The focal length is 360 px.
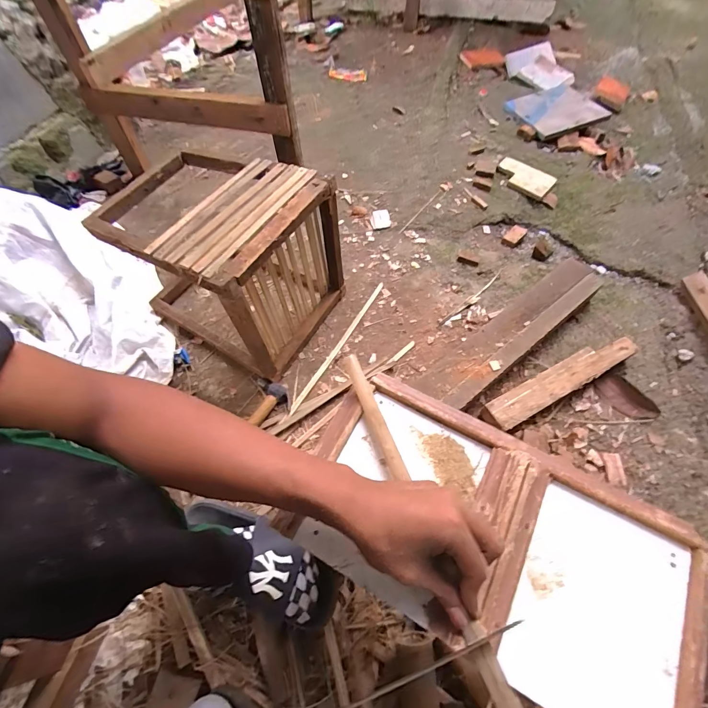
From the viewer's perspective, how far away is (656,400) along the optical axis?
722 millimetres

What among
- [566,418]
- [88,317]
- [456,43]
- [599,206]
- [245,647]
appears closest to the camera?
[245,647]

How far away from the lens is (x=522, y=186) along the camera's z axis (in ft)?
3.58

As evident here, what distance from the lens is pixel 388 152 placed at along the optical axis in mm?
1206

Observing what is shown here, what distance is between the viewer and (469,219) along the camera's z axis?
103.7cm

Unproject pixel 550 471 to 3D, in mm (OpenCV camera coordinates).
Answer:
(195, 116, 361)

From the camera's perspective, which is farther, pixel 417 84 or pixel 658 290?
pixel 417 84

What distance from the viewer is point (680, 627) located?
0.31 metres

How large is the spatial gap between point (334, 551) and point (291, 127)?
0.95m

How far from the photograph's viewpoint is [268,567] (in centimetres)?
51.4

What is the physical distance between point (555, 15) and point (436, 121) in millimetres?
1385

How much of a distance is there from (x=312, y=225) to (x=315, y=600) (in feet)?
2.08

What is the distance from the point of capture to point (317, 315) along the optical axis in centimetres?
81.7

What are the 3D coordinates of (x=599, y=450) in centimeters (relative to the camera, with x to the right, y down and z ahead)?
(45.4, 17.7, 67.1)

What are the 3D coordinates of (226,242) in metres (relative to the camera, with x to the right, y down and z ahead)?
(-0.195, -0.171, 0.556)

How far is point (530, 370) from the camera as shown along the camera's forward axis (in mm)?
763

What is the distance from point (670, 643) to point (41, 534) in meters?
0.47

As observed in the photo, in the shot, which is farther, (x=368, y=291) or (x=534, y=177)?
(x=534, y=177)

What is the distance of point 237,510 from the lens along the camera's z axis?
0.61 meters

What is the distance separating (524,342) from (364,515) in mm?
571

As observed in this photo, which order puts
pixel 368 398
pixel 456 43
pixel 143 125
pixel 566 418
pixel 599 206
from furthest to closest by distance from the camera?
pixel 456 43
pixel 143 125
pixel 599 206
pixel 566 418
pixel 368 398

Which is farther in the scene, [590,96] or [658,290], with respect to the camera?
[590,96]

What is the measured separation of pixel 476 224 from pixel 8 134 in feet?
4.21
